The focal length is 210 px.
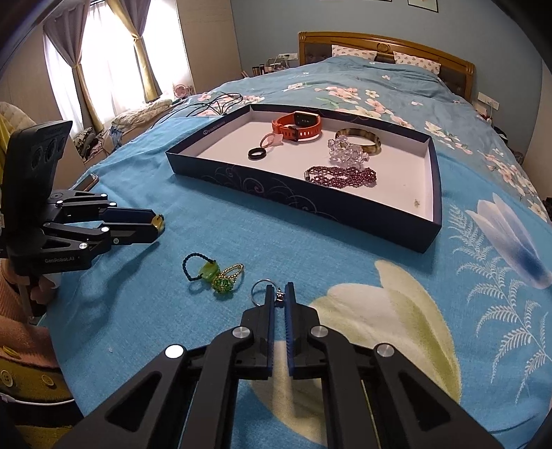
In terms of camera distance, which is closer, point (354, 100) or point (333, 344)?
point (333, 344)

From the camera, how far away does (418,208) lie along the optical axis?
16.7cm

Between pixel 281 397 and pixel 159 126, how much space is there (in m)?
0.587

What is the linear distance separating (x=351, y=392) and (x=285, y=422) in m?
0.065

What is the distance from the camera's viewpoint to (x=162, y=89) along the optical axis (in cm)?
191.1

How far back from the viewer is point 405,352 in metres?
0.090

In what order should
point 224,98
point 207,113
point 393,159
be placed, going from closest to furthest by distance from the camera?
point 393,159 < point 207,113 < point 224,98

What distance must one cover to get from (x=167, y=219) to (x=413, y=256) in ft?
0.724

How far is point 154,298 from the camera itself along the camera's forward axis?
0.135 metres

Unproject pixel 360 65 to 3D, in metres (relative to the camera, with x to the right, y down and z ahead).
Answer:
(0.687, -1.338, 1.314)

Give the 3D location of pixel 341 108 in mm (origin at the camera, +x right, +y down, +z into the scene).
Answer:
(174, -311, 493)

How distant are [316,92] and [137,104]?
2348 millimetres

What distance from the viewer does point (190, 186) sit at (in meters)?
0.228

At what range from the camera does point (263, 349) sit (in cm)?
7.0

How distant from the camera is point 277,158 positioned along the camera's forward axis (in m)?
0.242

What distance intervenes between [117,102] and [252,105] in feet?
7.938

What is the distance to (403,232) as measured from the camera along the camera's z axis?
134mm

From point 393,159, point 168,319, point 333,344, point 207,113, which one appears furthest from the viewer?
point 207,113

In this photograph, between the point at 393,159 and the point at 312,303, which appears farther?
the point at 393,159

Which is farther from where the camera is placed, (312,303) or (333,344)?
(312,303)

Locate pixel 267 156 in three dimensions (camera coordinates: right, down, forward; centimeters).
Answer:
(-1.1, -8.2, 24.9)

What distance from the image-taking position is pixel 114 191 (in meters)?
0.257

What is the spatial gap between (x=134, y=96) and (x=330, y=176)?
2.685 m
